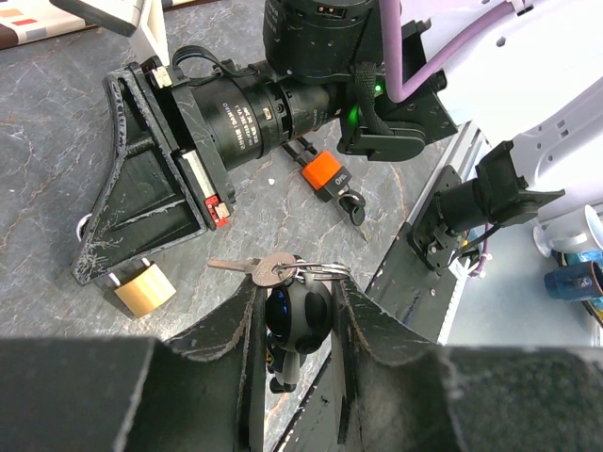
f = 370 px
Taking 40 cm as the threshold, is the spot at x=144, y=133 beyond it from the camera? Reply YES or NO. NO
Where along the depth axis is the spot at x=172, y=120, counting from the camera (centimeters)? 19.9
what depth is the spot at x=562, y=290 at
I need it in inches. 25.6
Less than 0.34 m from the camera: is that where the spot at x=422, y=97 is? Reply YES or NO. YES
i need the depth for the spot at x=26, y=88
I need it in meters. 0.249
